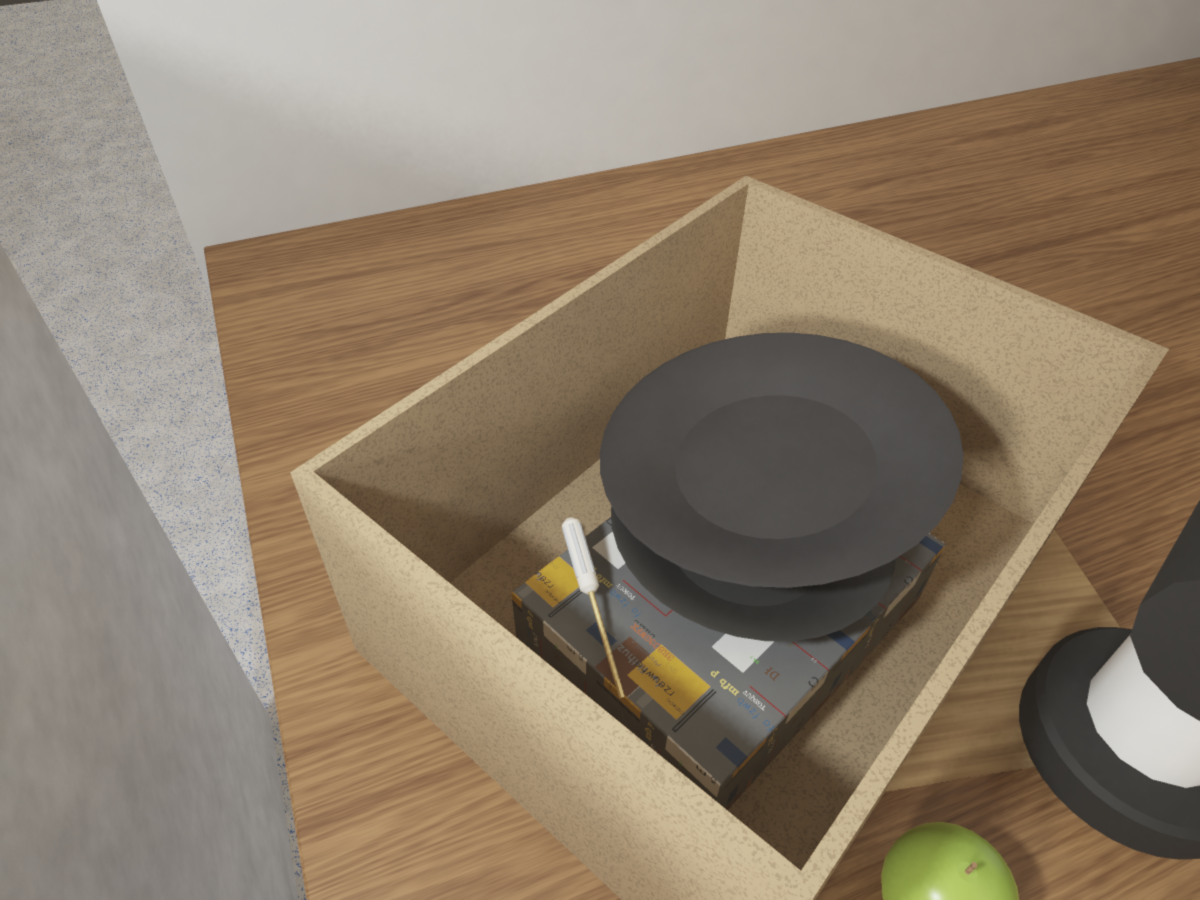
> i need the depth for the spot at <658, 818>
Report lengths in millimetres. Format: JSON
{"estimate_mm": 346}
> i need the depth for the plate at pixel <781, 460>
Report lengths in millimetres. Format: JSON
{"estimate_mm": 528}
> i need the depth for the screwdriver at pixel <588, 582>
Report lengths in millimetres. Format: JSON
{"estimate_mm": 484}
> i need the depth for the spot at <21, 500>
Report lengths in millimetres. Format: JSON
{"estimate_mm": 685}
> i need the depth for the spot at <975, 605>
Report lengths in millimetres. Format: JSON
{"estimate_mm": 577}
> i need the depth for the spot at <131, 133>
Report lengths in millimetres. Format: JSON
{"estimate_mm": 2990}
> From this vantage point, how far off is the spot at <427, 644>? Report lengths in millimetres. Format: JSON
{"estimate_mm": 432}
